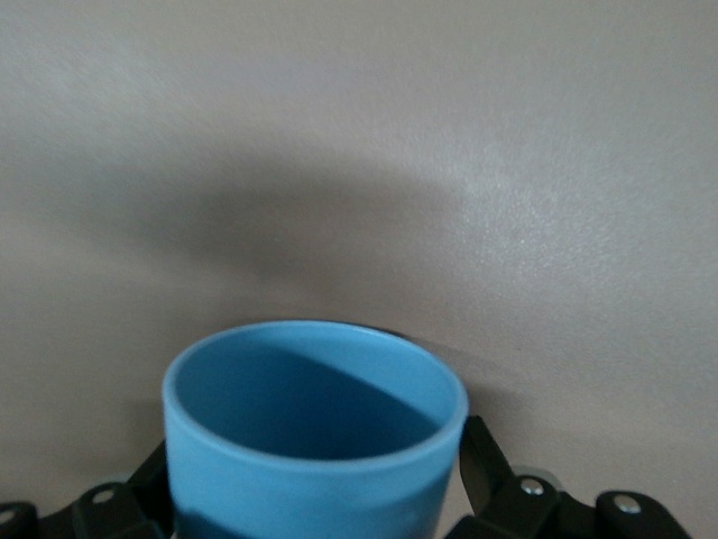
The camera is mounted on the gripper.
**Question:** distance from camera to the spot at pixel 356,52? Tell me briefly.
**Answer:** From the lens, the spot at pixel 356,52 is about 0.142 m away.

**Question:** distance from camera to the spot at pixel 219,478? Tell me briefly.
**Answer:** From the lens, the spot at pixel 219,478 is about 0.095 m away.

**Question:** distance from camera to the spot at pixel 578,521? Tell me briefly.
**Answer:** From the lens, the spot at pixel 578,521 is about 0.099 m away.

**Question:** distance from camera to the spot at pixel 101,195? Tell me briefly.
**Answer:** From the lens, the spot at pixel 101,195 is about 0.151 m away.

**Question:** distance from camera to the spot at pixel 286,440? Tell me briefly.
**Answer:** From the lens, the spot at pixel 286,440 is about 0.158 m away.

